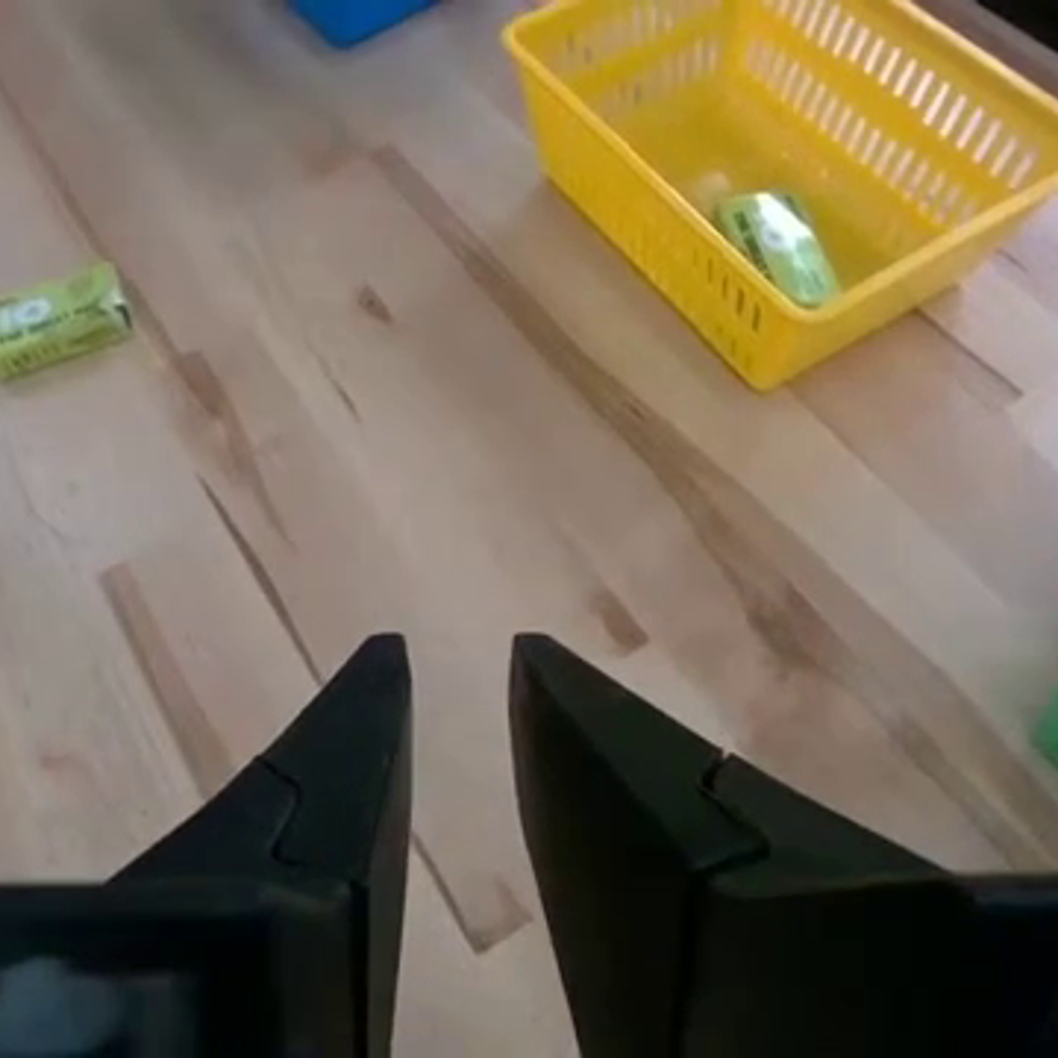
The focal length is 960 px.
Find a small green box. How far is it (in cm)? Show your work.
Pixel: (63, 318)
Edges: (39, 287), (65, 359)
Span in the image = √((65 − 39)² + (359 − 287)²) = 77 px
True span ≈ 2.8 cm
Distance from the camera = focal length × true span ÷ span in the image = 960 × 2.8 ÷ 77 = 34.9 cm
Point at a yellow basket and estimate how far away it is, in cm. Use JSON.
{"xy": [827, 101], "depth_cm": 33.7}
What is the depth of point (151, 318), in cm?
35.1
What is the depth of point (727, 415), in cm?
30.4
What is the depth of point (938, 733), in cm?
25.1
